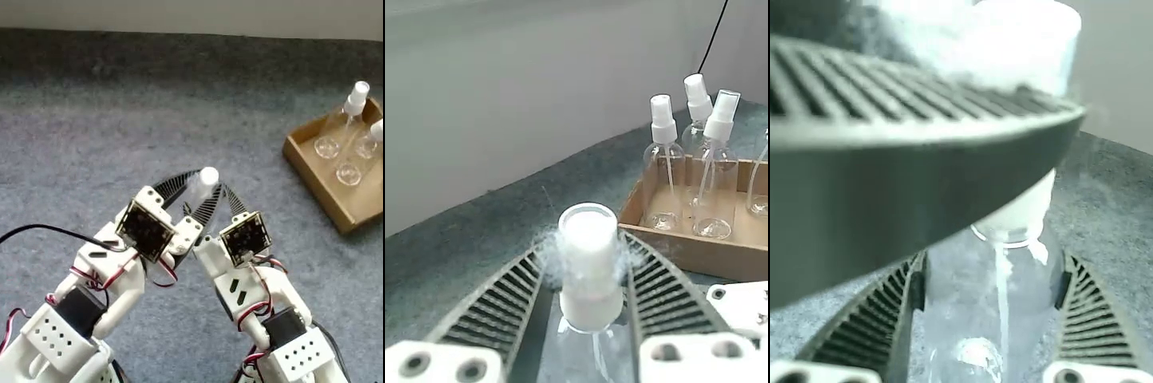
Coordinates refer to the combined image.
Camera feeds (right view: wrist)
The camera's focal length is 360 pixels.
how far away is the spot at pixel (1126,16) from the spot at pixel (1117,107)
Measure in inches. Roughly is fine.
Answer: Around 4 in, point to point.
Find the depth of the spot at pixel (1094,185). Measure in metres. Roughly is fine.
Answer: Depth: 0.36 m.
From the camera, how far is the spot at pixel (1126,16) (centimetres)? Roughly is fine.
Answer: The spot at pixel (1126,16) sits about 37 cm away.
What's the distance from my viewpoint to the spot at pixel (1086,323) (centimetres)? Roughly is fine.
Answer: Its depth is about 9 cm.
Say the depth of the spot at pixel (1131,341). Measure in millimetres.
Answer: Somewhere near 82 mm.
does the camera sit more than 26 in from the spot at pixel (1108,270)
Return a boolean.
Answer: False
